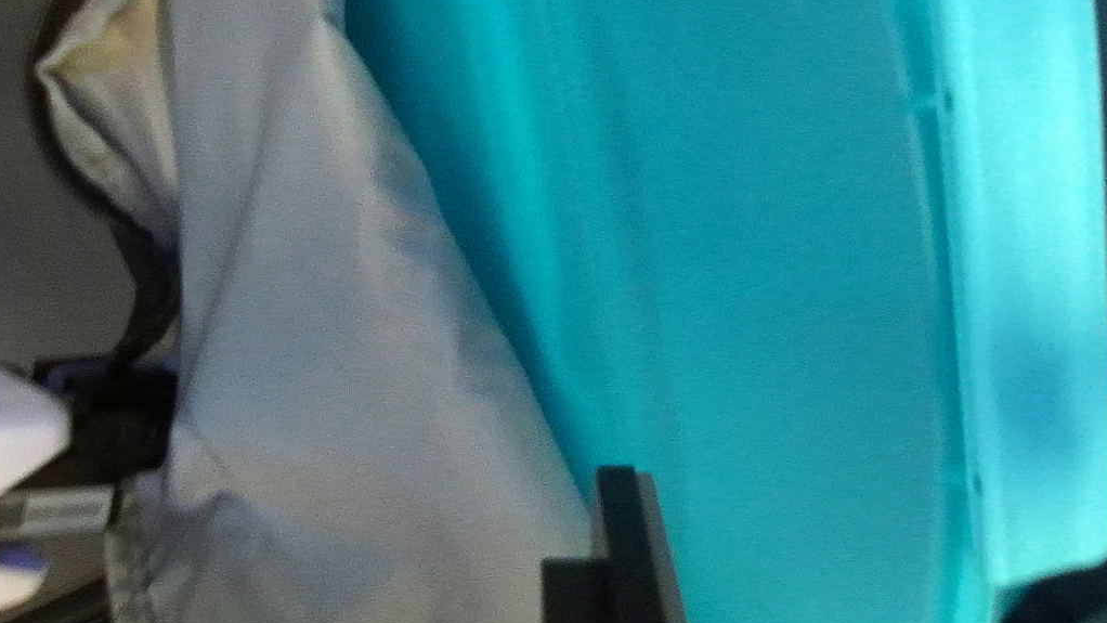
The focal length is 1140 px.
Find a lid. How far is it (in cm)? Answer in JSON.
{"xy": [721, 23], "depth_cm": 20.8}
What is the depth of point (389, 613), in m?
0.287
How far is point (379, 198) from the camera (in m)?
0.255
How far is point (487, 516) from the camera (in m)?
0.263
